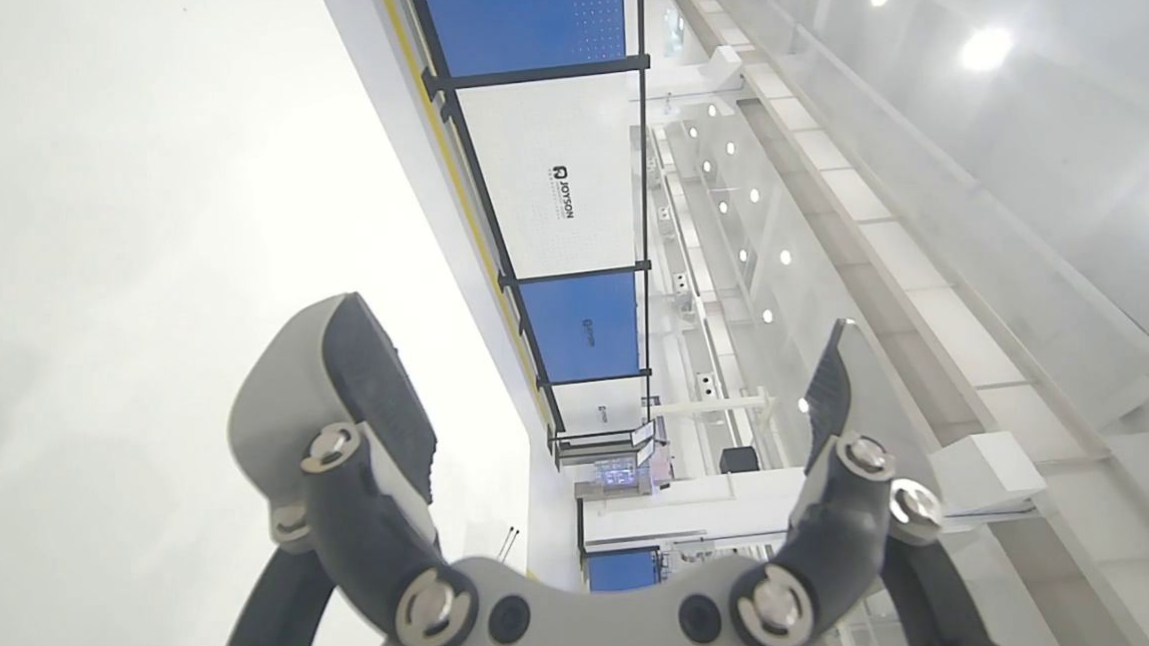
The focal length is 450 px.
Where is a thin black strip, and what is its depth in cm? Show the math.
Pixel: (627, 64)
Opposite edges: (435, 86), (649, 61)
Apparent span = √((649 - 435)² + (86 - 61)²) = 215 px
Actual span ≈ 105.1 cm
Distance from the camera = focal length × actual span / apparent span = 450 × 105.1 / 215 = 220.0 cm
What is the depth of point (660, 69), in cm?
537.2
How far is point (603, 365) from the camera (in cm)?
346.6
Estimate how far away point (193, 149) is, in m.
0.240
